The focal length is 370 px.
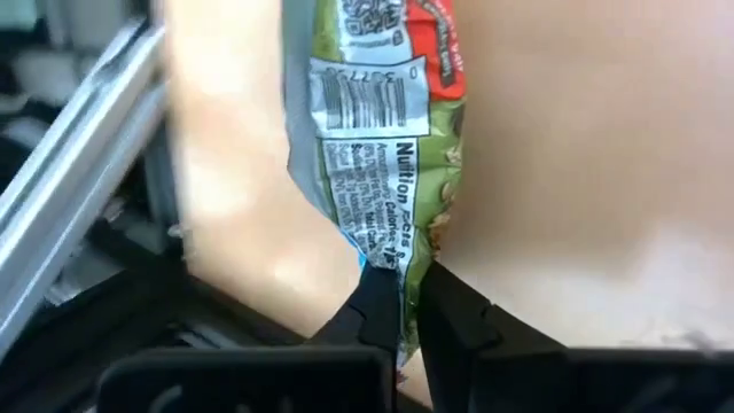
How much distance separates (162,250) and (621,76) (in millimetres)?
182

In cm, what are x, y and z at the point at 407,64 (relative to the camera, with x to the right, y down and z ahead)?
(0.8, -2.9, 7.4)

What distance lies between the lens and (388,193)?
0.275 feet

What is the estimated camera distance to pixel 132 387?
1.36 inches

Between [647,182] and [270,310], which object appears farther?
[270,310]

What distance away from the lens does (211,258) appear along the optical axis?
18.3 centimetres

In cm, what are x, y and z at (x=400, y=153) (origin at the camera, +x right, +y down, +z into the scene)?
(0.7, -1.2, 8.0)

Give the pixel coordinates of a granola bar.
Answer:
(384, 138)

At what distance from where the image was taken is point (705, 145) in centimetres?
7.3

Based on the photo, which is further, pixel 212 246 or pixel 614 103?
pixel 212 246

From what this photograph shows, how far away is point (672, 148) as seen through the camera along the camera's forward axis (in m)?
0.08

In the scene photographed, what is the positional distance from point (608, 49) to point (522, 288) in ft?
0.21

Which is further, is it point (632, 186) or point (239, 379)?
point (632, 186)

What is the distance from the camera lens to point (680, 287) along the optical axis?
0.09 metres

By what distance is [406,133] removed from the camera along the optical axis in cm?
7.9

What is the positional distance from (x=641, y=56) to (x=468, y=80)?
0.04m

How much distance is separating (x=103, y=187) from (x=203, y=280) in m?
0.07

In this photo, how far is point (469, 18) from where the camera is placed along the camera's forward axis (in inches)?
3.36
